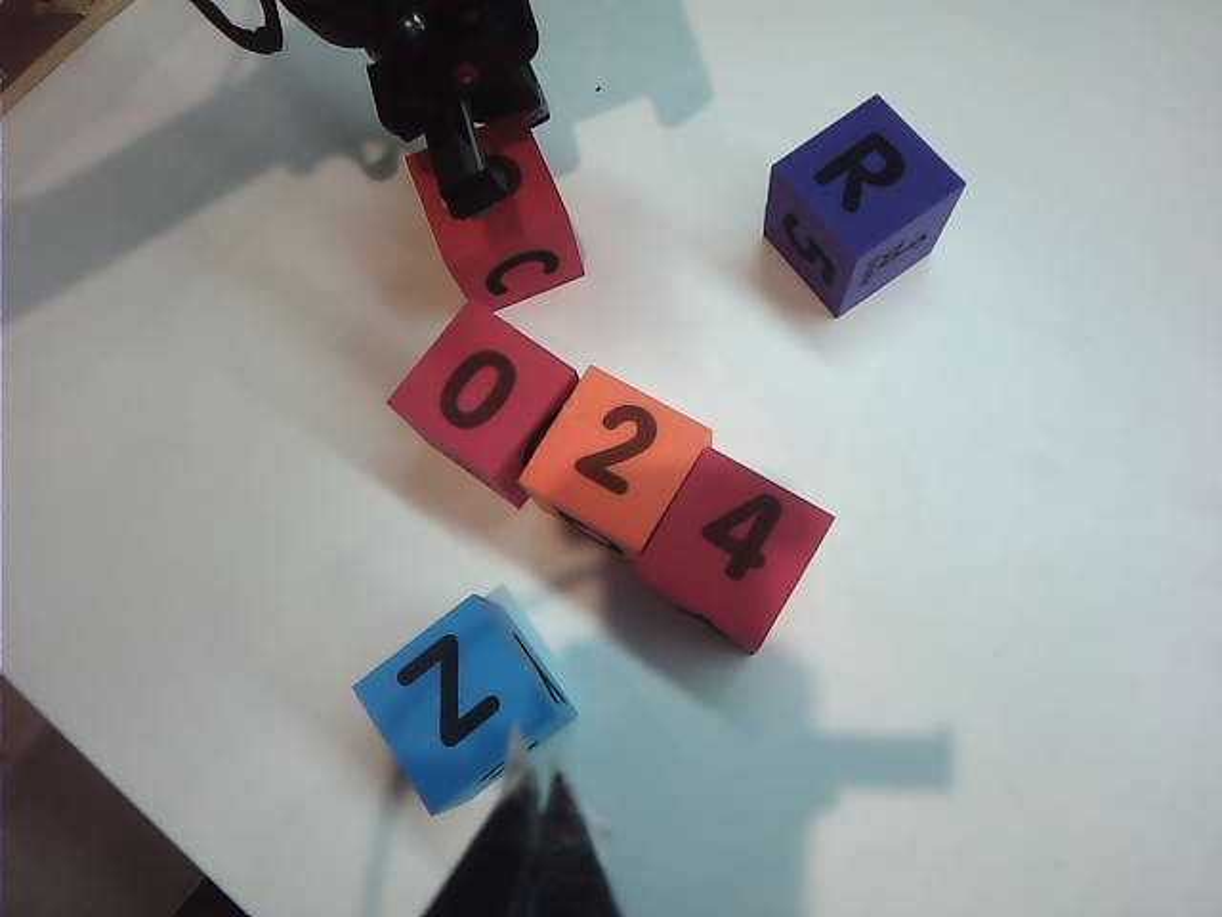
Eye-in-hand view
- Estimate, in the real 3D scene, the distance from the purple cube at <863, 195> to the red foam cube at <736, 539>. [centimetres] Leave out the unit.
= 13.8
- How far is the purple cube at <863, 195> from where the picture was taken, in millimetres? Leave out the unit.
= 322
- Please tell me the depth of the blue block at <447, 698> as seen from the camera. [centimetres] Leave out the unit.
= 28.5
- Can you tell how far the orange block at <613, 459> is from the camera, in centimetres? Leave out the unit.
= 30.2
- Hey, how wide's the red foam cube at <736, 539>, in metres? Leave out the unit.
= 0.049
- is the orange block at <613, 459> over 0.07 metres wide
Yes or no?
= No.
